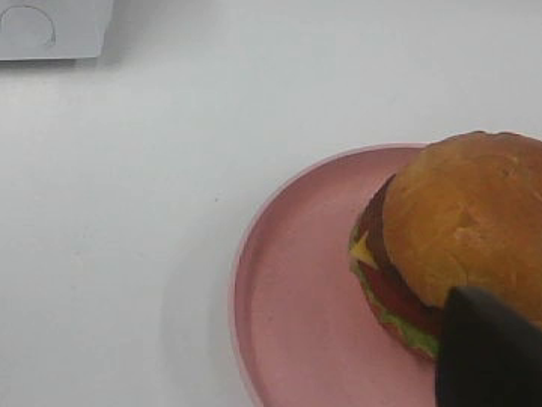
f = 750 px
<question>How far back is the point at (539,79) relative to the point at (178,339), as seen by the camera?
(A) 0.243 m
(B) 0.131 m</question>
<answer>B</answer>
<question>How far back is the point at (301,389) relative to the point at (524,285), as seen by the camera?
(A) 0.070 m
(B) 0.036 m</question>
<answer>A</answer>
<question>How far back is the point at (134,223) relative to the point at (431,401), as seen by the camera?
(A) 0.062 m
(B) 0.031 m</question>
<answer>A</answer>
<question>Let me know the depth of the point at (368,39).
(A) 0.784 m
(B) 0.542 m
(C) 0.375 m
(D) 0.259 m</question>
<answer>B</answer>
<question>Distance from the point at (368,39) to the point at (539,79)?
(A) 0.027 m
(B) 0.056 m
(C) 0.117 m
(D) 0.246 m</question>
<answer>C</answer>
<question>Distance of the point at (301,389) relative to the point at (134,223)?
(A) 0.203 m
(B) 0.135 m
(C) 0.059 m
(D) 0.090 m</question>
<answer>B</answer>
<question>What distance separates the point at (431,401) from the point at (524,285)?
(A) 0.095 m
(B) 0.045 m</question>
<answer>A</answer>
